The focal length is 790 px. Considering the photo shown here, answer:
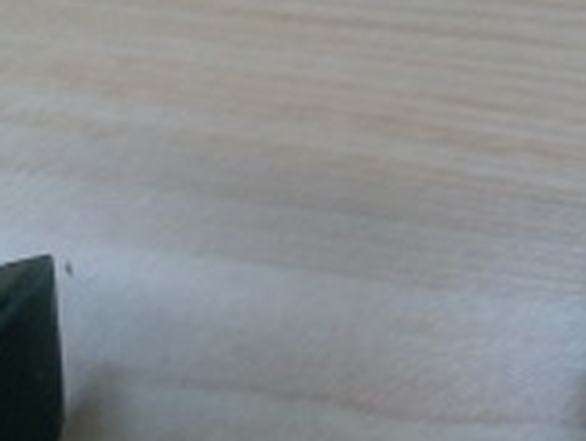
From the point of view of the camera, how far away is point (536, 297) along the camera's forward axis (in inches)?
4.35

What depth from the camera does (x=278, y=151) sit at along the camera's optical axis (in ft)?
0.402

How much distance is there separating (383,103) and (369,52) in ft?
0.035

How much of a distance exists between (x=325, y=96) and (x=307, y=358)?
0.146ft

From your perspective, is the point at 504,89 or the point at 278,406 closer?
the point at 278,406

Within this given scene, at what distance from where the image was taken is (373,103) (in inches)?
5.01

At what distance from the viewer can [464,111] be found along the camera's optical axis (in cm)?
12.7

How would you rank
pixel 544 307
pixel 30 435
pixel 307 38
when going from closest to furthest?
pixel 30 435, pixel 544 307, pixel 307 38

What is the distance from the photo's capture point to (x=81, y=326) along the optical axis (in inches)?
4.25

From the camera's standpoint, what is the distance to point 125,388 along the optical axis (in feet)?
0.340

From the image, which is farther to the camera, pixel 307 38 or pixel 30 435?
pixel 307 38

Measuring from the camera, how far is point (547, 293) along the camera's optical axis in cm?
11.1

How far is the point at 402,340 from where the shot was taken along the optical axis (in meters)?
0.107

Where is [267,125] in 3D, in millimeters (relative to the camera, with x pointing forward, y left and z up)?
(125, 4, 15)

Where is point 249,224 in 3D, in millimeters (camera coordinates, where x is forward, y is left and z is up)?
(116, 6, -1)

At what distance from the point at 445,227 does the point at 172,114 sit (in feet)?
0.151

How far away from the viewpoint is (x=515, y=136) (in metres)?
0.124

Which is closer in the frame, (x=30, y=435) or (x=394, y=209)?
(x=30, y=435)

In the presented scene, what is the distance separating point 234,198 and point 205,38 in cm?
3.2

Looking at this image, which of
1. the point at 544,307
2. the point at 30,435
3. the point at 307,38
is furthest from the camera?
the point at 307,38

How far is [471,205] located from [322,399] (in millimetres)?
37

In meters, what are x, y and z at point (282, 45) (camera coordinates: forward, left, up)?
(0.133, 0.002, 0.029)

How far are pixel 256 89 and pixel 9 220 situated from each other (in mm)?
43
